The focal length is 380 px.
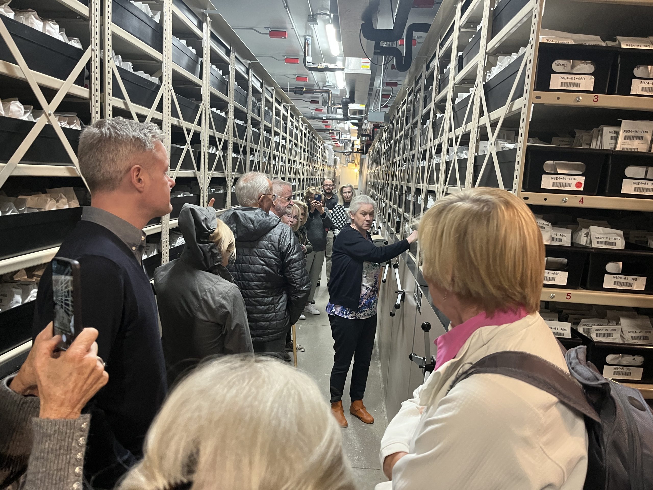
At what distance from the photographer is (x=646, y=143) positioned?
4.80 ft

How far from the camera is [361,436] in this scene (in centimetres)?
332

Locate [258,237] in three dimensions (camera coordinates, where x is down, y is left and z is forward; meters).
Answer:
(-0.05, 0.49, 2.76)

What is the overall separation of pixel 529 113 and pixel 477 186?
1.87ft

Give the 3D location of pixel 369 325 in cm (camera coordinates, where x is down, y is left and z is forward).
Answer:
(72, -39, 344)

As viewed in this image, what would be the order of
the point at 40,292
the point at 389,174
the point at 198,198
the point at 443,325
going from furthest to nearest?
the point at 389,174 > the point at 198,198 > the point at 443,325 > the point at 40,292

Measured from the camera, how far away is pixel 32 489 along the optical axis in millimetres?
787

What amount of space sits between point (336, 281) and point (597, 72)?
226cm

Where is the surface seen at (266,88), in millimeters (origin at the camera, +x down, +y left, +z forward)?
(-2475, 946, 6062)

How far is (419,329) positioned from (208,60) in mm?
2935

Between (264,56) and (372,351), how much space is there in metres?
5.83

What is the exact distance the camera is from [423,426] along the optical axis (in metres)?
0.88

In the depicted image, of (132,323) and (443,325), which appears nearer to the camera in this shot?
(132,323)

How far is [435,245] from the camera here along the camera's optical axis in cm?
98

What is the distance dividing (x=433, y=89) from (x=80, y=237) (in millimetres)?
2836

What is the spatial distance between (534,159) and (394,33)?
3274mm

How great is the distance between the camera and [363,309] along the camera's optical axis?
330cm

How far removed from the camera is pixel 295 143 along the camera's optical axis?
9977mm

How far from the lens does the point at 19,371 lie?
3.38ft

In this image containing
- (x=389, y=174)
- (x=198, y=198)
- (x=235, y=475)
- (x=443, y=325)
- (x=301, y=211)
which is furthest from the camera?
(x=389, y=174)

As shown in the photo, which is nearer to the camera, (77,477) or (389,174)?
(77,477)

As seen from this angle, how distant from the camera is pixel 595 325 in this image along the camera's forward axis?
1656 millimetres

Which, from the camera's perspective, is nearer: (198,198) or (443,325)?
(443,325)
